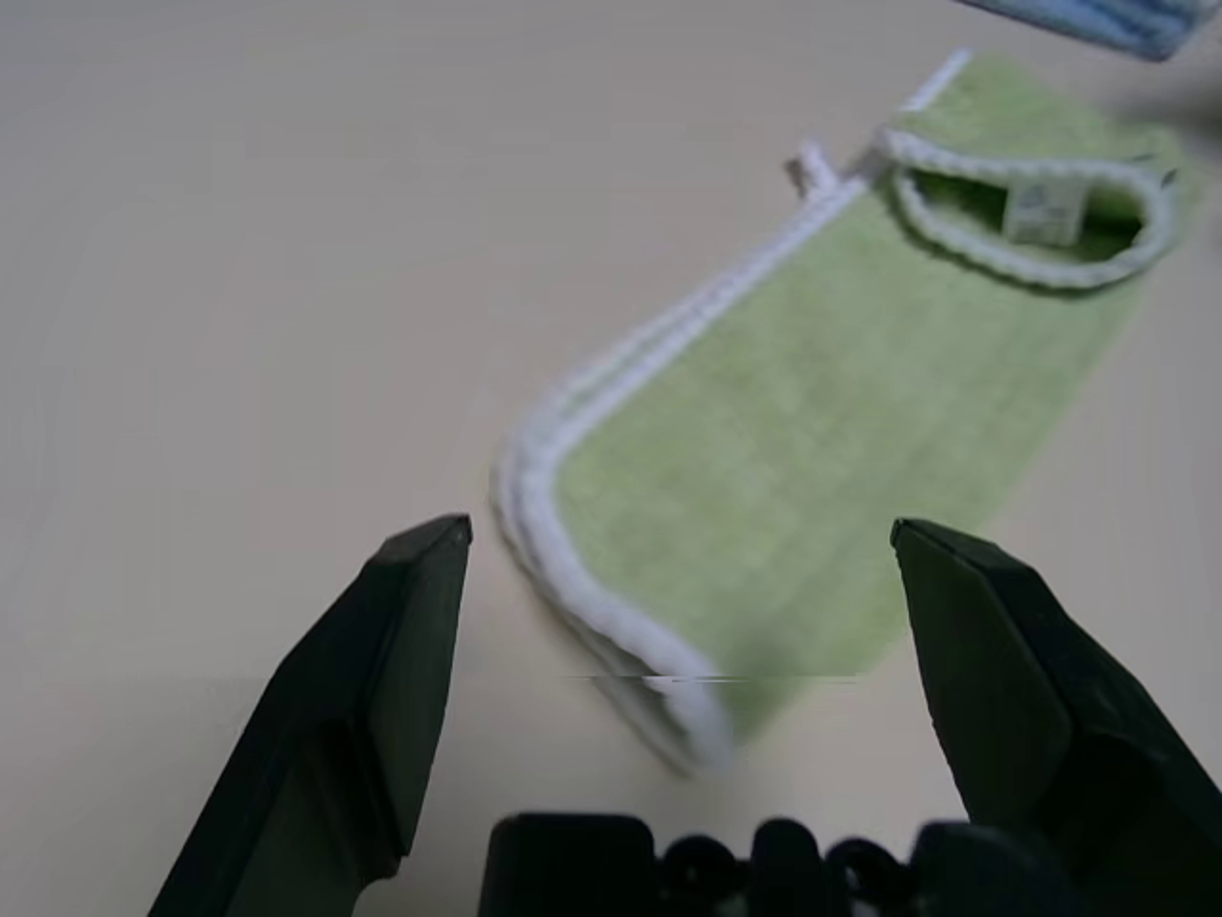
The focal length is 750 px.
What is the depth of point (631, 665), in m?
0.205
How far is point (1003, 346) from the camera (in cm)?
28.0
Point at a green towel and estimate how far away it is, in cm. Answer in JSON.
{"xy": [701, 495], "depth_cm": 23.9}
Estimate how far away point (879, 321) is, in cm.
28.4
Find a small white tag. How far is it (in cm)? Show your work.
Pixel: (1045, 209)
Edges: (1045, 178), (1045, 243)
Apparent size = 243 − 178 = 65 px
True size ≈ 2.7 cm
Distance from the camera = focal length × true size ÷ apparent size = 750 × 2.7 ÷ 65 = 31.2 cm
